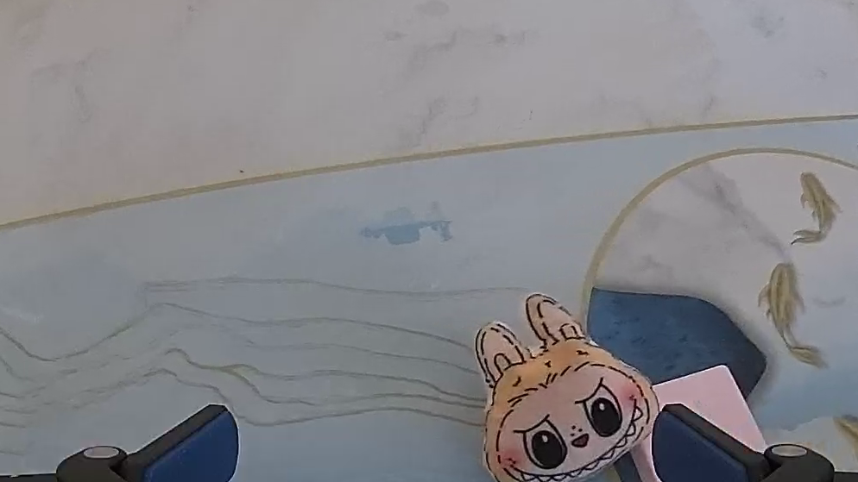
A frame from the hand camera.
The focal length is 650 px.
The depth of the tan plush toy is 18 cm.
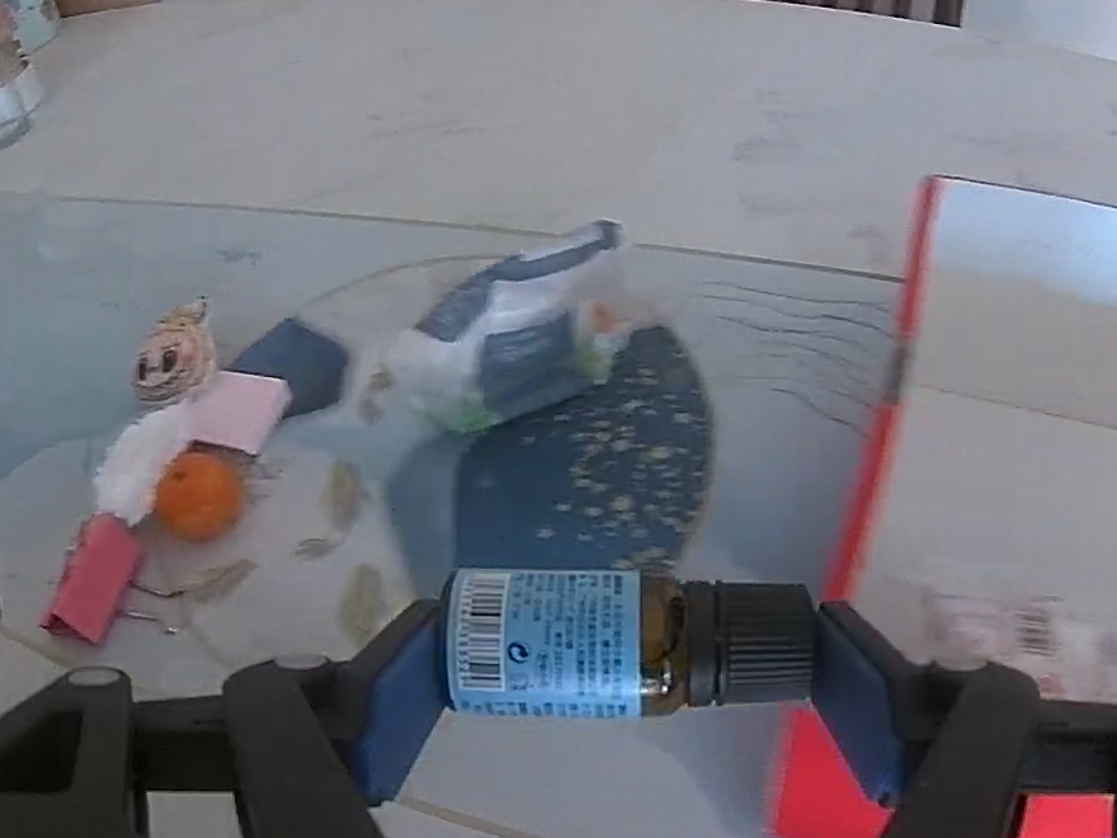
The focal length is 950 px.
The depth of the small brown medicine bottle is 13 cm.
